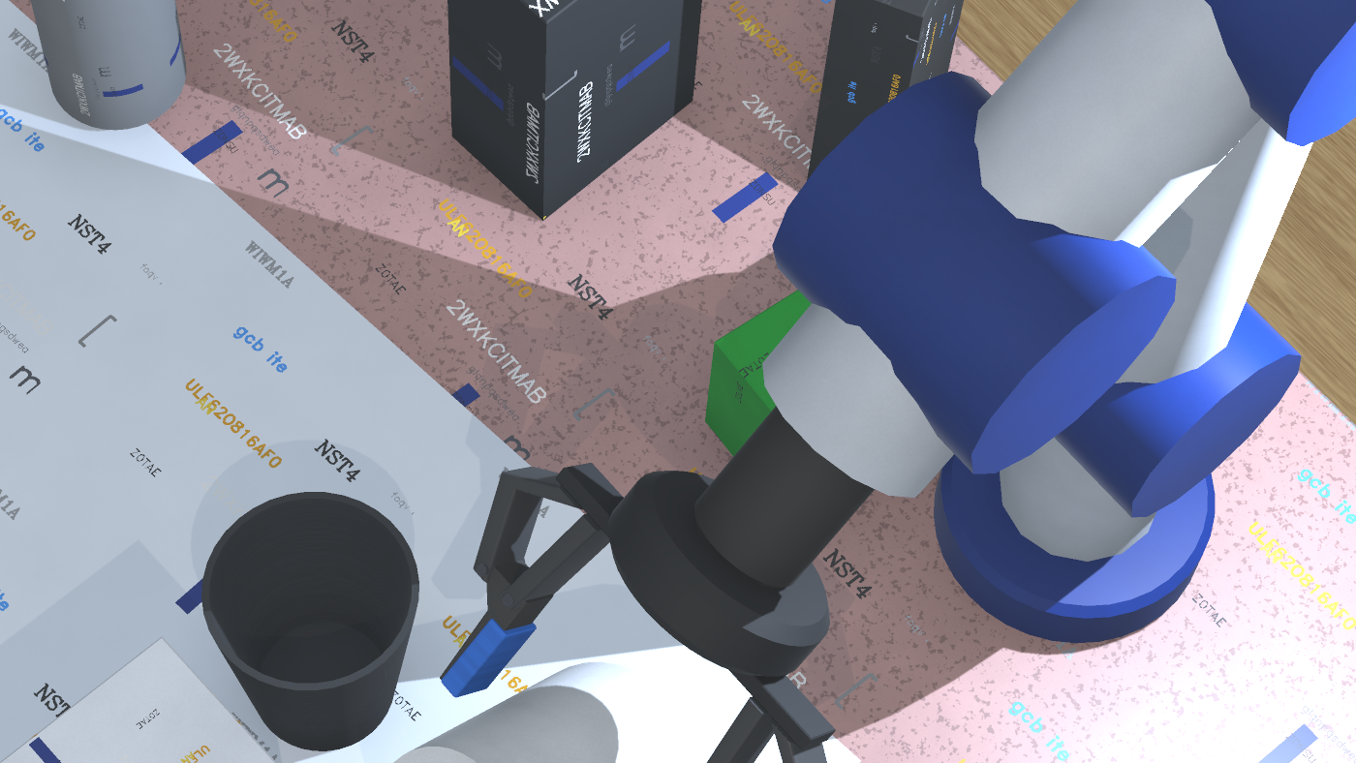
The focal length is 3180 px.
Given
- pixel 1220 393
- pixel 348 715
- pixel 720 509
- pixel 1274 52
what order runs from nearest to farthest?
pixel 1274 52 < pixel 720 509 < pixel 1220 393 < pixel 348 715

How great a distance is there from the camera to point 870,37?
133.7 centimetres

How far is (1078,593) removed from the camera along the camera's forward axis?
1341mm

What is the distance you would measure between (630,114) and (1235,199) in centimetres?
41.9

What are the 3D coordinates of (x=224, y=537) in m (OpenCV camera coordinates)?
(-0.180, 0.062, 1.263)

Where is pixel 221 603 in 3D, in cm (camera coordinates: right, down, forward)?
(-18.2, 8.9, 127.3)

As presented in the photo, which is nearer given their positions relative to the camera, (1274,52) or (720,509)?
(1274,52)

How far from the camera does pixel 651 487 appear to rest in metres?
1.088

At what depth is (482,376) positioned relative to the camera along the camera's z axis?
1.415 metres

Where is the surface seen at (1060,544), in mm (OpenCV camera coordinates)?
(161, 69, 1339)

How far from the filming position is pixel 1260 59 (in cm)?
97.4

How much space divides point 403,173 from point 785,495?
45.2 centimetres

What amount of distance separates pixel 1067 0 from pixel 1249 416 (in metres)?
1.300

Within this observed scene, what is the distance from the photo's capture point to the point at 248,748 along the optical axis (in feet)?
3.739

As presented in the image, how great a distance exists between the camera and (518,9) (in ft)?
4.334

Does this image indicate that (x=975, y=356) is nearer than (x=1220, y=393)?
Yes

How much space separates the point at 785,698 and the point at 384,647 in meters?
0.299

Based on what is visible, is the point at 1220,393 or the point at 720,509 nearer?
the point at 720,509

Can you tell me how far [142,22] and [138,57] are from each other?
0.078ft

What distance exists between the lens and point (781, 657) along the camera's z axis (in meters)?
1.075

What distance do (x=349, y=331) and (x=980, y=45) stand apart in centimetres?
115.6

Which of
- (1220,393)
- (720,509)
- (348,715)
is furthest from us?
(348,715)

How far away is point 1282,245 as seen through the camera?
2.415m
